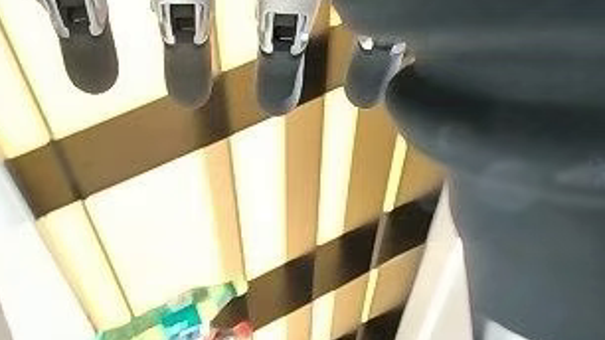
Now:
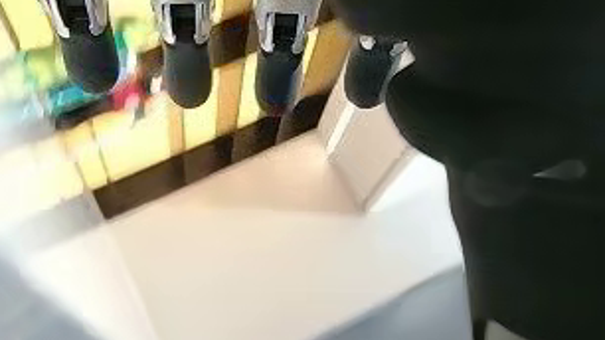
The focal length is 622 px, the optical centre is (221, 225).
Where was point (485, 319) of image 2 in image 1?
on the gripper
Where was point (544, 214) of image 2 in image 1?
on the gripper
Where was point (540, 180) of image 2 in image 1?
on the gripper
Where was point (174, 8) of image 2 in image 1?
on the gripper
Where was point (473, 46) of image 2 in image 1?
on the gripper
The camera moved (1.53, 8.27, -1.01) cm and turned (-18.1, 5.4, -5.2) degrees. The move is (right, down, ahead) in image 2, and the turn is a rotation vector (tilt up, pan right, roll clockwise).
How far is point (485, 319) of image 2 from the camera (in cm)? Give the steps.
Same point in image 1: it moves with the camera, so can't triangulate
Depth by eye ≈ 7.6 cm
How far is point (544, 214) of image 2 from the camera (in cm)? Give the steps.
Same point in image 1: it moves with the camera, so can't triangulate
Depth by eye ≈ 6.0 cm
